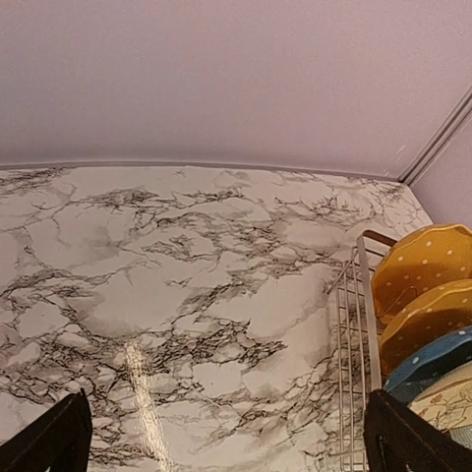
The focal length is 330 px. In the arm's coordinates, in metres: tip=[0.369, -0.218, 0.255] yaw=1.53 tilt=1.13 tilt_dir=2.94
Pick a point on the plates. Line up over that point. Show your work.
Plates: at (429, 261)
Spot straight below the gripper: (146, 447)
Offset right in the picture: about 0.336 m
Offset up in the picture: about 0.208 m
Picture right, in the arm's axes = (cos(yaw), sin(yaw)) = (cos(1.53), sin(1.53)) = (0.041, 0.999)
Picture up, in the arm's axes = (-sin(yaw), cos(yaw)) = (-0.999, 0.041)
Move = offset right * picture right + offset up * picture up = 0.336 * (0.041, 0.999) + 0.208 * (-0.999, 0.041) = (-0.194, 0.344) m
New position = tip + move = (0.369, -0.218) + (-0.194, 0.344) = (0.175, 0.126) m
Distance to move = sqrt((-0.194)^2 + 0.344^2) = 0.395 m
Already lined up (within 0.02 m)? 0.395 >= 0.02, so no
